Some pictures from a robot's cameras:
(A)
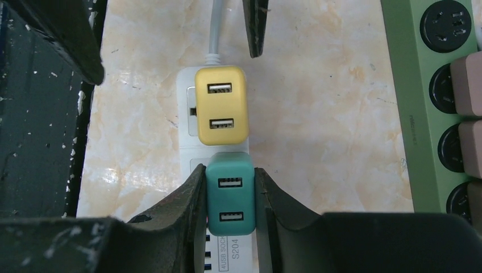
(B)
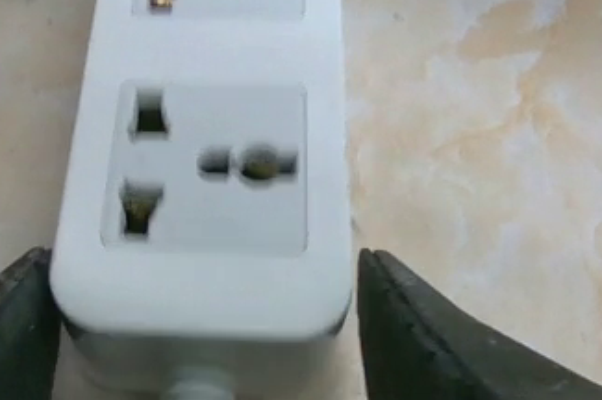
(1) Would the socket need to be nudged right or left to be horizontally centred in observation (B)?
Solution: Right
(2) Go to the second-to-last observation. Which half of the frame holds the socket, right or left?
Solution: Right
